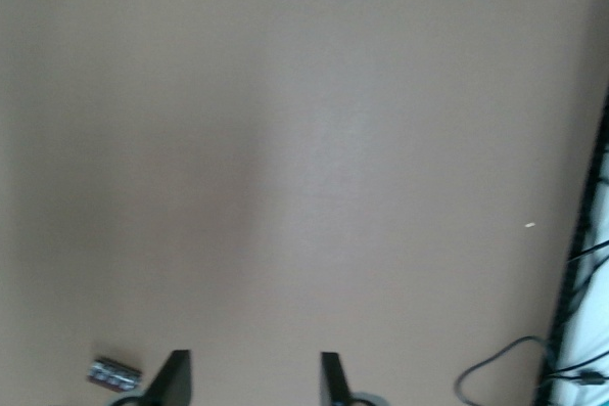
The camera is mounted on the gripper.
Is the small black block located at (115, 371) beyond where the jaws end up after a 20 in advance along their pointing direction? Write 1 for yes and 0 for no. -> 0
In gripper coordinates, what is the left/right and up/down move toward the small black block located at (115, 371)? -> Aligning the claw with the small black block located at (115, 371) in gripper coordinates takes 0.202 m to the left and 0.161 m down.
